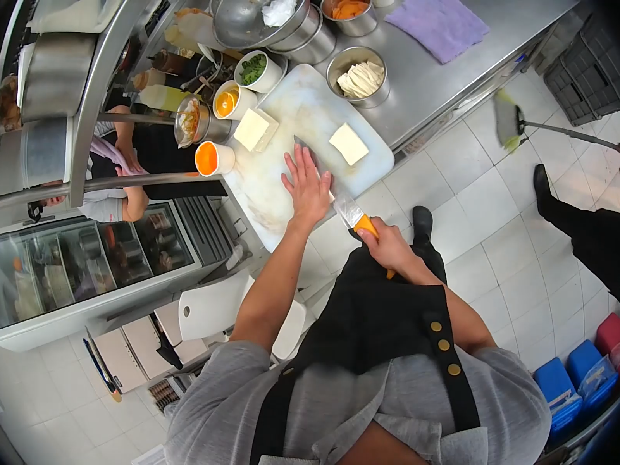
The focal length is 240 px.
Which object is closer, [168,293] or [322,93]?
[322,93]

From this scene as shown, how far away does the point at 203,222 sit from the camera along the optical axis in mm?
1523

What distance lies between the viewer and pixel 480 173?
102.4 centimetres

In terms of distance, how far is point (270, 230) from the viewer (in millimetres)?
610

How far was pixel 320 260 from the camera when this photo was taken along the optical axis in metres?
1.59

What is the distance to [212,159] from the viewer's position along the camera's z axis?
0.63 metres

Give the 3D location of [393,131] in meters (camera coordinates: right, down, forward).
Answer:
(0.184, -0.216, 0.467)

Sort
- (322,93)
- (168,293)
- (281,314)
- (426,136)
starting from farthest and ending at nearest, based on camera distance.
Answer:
1. (168,293)
2. (426,136)
3. (322,93)
4. (281,314)

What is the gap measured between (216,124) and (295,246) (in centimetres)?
43.6

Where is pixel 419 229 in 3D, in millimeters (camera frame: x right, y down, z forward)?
(558, -11, 1135)

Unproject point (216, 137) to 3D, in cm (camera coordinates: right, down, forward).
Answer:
(-27.3, -28.0, 63.1)

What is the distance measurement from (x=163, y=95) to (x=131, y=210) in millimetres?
478

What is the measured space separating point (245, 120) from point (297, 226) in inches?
11.50

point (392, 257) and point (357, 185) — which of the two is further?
point (357, 185)

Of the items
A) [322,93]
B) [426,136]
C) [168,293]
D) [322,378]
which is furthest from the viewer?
[168,293]

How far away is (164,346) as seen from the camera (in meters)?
1.00

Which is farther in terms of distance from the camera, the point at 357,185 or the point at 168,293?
the point at 168,293

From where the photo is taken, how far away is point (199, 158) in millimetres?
594

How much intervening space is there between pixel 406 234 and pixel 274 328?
106.4cm

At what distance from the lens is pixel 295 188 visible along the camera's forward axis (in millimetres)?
527

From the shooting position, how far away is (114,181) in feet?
1.84

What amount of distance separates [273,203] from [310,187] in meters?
0.14

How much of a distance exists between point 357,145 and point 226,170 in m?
0.38
